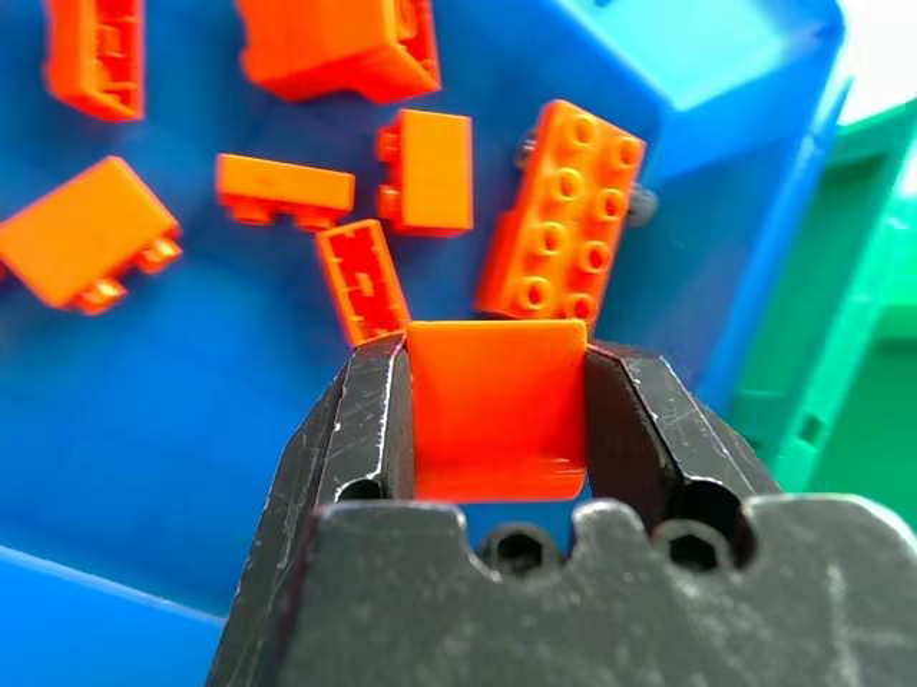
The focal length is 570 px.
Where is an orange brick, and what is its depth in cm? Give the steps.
Position in the image: (555, 242)
Opposite edges: (516, 204), (619, 234)
Apparent size = √((619 - 516)² + (234 - 204)²) = 107 px
Physical size ≈ 3.3 cm
Distance = focal length · physical size / apparent size = 570 · 3.3 / 107 = 17.6 cm
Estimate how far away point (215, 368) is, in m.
0.150
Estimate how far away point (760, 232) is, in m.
0.143
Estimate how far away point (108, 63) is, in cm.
12.5
